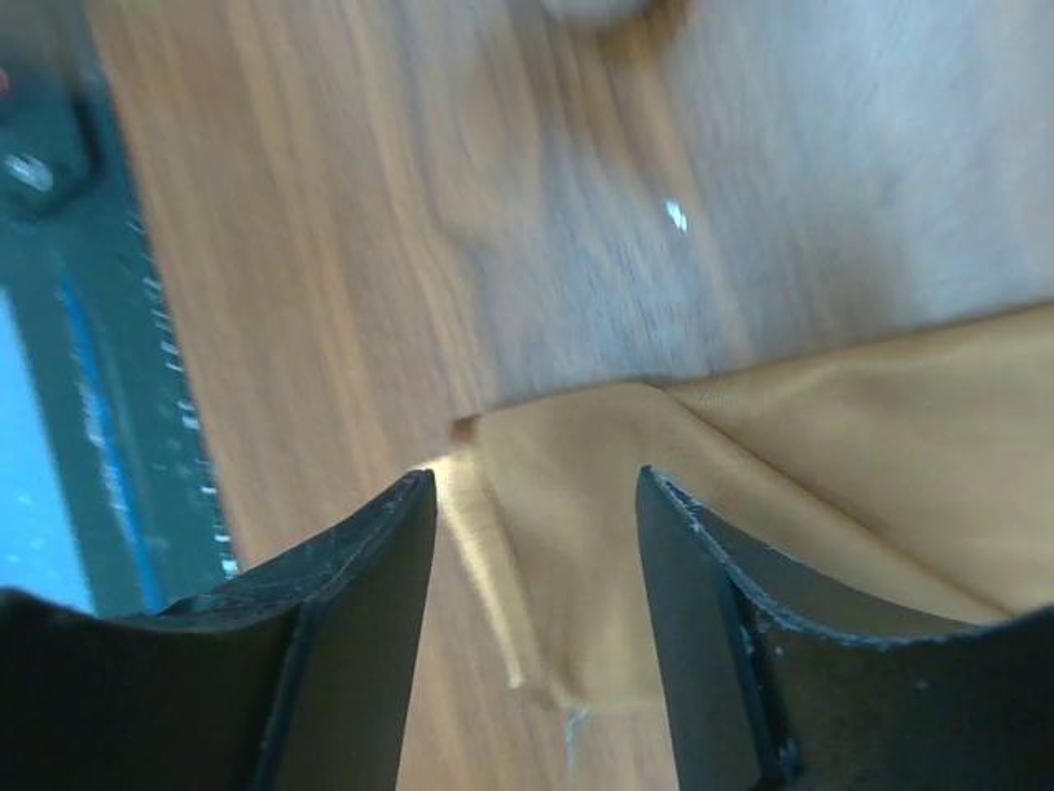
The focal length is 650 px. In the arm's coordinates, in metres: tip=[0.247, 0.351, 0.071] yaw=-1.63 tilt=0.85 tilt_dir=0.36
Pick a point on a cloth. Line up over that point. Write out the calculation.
Cloth: at (891, 462)
Where the gripper would land: (604, 448)
Offset right in the image ≈ 0.076 m
Offset up in the image ≈ 0.001 m
Image right, in the arm's axes = (cos(yaw), sin(yaw)) = (cos(-1.63), sin(-1.63)) = (-0.059, -0.998)
Image up, in the arm's axes = (-sin(yaw), cos(yaw)) = (0.998, -0.059)
Move = offset right × image right + offset up × image up = 0.076 × (-0.059, -0.998) + 0.001 × (0.998, -0.059) = (-0.003, -0.076) m
Goal = tip + move = (0.247, 0.351) + (-0.003, -0.076) = (0.244, 0.275) m
Distance to move = √((-0.003)² + (-0.076)²) = 0.076 m
Lined up before moving (within 0.02 m)? 0.076 ≥ 0.02, so no
